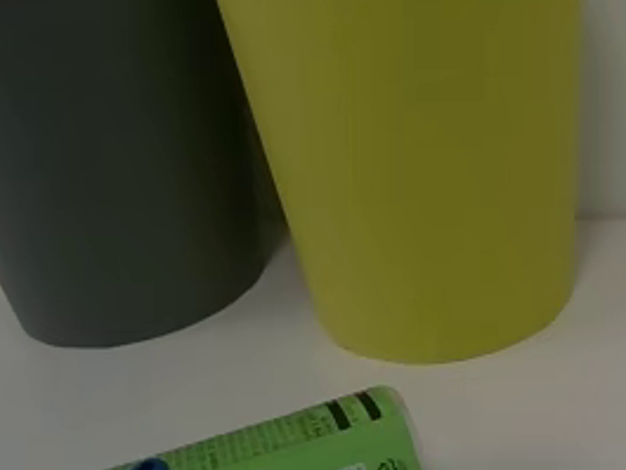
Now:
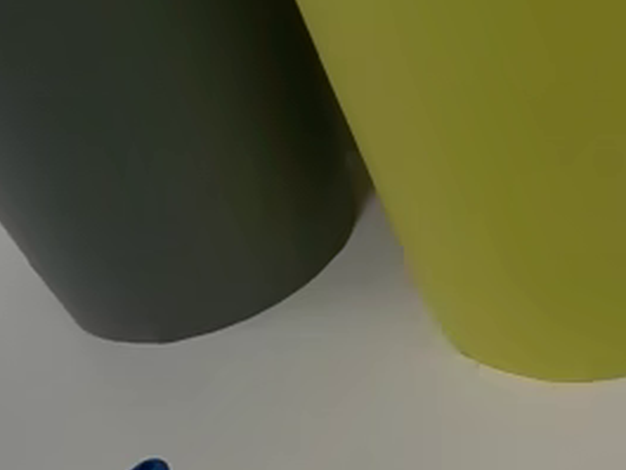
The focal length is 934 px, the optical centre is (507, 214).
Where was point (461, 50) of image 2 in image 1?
[356, 111]
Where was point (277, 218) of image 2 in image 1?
[208, 251]
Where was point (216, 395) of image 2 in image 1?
[153, 378]
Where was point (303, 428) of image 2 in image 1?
[223, 396]
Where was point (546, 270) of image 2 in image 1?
[408, 272]
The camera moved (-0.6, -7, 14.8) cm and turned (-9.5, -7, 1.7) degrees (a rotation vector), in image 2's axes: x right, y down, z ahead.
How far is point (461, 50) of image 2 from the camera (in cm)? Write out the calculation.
Match in image 1: (356, 111)
Lens distortion: small
With the camera's turn undone = (356, 111) rotated by (9.5, 7, -1.7) degrees = (463, -45)
Shift in y = -45 - 50 = -95 px
Pixels from centre = -45 - 214 = -259 px
Depth = (focal length * move down - pixels from centre * move ahead) / shift = (934 * (-7) - (-259) * 14.8) / (-95) = (-6538 - (-3833.2)) / (-95) = -2704.8 / (-95) = 28.5 cm
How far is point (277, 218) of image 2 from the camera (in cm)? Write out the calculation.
Match in image 1: (208, 251)
Lens distortion: small
With the camera's turn undone = (208, 251) rotated by (9.5, 7, -1.7) degrees = (327, 104)
Shift in y = 104 - 218 = -114 px
Pixels from centre = 104 - 214 = -110 px
Depth = (focal length * move down - pixels from centre * move ahead) / shift = (934 * (-7) - (-110) * 14.8) / (-114) = (-6538 - (-1628)) / (-114) = -4910 / (-114) = 43.1 cm
